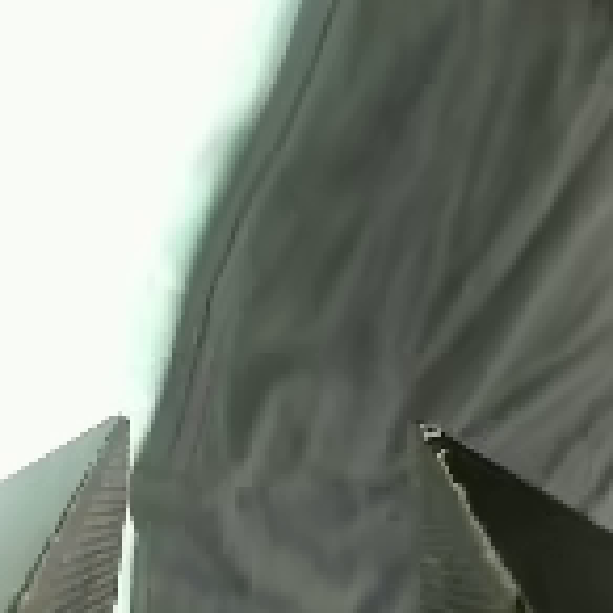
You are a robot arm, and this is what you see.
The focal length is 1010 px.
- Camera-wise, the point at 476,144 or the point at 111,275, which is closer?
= point at 111,275
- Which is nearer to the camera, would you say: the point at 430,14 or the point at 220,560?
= point at 430,14
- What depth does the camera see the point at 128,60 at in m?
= 0.197
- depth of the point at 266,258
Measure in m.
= 0.249
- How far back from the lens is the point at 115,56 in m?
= 0.195
